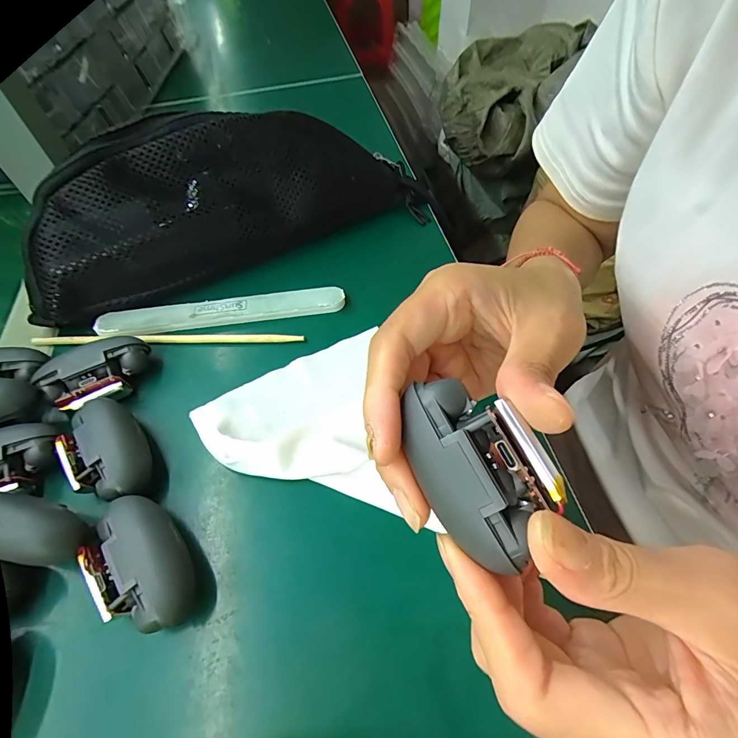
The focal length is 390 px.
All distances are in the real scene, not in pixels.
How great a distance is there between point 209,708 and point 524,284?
22.1cm

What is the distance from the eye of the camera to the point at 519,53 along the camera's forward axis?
111.5 centimetres

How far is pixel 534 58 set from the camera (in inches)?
42.39

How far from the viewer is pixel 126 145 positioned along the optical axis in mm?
260

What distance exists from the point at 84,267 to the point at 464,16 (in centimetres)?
148.8

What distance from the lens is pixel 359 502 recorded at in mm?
207

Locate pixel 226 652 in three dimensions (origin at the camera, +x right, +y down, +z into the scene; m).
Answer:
(-0.063, 0.126, 0.175)

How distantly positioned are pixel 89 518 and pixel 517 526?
23.6cm

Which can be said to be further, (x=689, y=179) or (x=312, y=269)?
(x=312, y=269)

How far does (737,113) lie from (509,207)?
1.097m

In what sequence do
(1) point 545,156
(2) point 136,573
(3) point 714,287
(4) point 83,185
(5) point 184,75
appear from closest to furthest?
1. (2) point 136,573
2. (3) point 714,287
3. (4) point 83,185
4. (1) point 545,156
5. (5) point 184,75

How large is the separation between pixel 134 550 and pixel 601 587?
0.183 m

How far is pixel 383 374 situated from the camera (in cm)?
13.4

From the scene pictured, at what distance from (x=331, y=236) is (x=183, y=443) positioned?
0.197 meters

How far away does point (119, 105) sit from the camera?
0.436 meters

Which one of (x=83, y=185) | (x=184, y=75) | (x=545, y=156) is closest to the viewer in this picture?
(x=83, y=185)

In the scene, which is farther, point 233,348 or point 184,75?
point 184,75

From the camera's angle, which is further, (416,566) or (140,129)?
(140,129)

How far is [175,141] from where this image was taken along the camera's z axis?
0.262 meters

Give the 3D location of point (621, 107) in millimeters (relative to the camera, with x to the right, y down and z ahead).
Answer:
(144, -149, 223)

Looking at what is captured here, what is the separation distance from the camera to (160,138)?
262 mm

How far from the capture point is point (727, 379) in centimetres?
20.4

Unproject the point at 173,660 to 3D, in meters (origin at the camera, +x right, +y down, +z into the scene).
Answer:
(-0.086, 0.128, 0.174)
